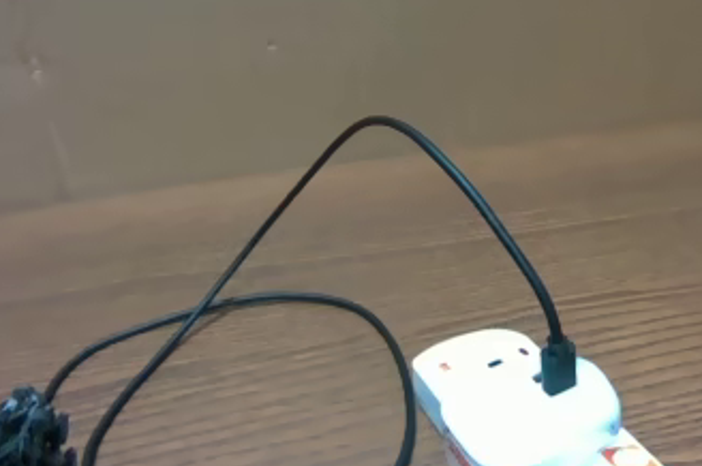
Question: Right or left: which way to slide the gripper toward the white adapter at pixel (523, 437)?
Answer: right

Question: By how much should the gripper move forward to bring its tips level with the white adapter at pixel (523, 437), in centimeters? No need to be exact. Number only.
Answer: 13

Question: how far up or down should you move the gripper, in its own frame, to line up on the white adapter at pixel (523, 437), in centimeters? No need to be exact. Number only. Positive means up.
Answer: -13

